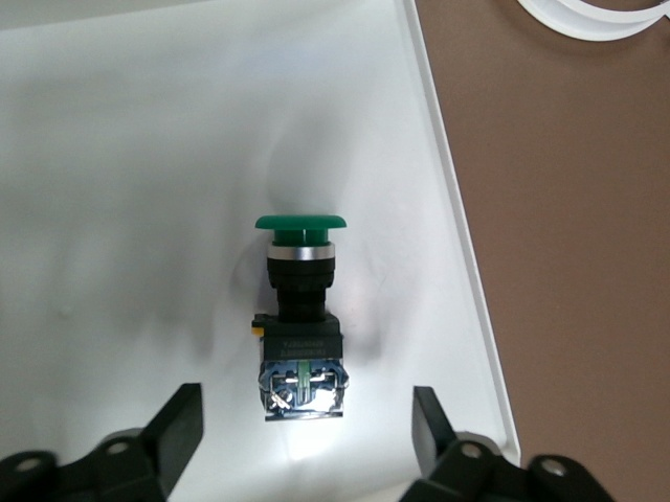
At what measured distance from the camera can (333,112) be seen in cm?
21.5

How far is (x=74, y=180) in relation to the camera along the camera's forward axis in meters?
0.199

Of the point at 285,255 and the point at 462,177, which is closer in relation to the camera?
the point at 285,255

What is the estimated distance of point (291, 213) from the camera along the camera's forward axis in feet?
0.701

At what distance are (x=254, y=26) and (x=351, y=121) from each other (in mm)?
70

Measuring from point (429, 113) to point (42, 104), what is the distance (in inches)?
7.80

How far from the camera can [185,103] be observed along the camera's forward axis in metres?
0.205

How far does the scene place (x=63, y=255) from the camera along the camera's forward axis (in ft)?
0.649

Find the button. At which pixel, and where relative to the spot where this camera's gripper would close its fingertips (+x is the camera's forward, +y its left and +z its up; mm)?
(303, 315), offset (31, 6, 30)

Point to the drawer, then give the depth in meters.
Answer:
[137, 158], 0.202 meters

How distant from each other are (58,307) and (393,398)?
0.177 metres

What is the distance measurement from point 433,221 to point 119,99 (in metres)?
0.174

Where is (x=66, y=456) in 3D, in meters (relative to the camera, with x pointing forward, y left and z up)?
(0.199, 0.135, -0.101)

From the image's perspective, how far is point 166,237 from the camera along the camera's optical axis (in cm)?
20.4

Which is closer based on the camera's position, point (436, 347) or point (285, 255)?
point (285, 255)

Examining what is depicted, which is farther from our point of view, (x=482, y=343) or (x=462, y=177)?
(x=462, y=177)

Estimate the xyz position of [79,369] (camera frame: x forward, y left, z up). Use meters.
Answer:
(0.199, 0.128, -0.058)

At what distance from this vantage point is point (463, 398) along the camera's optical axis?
22.1cm

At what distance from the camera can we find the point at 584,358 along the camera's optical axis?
0.273 metres
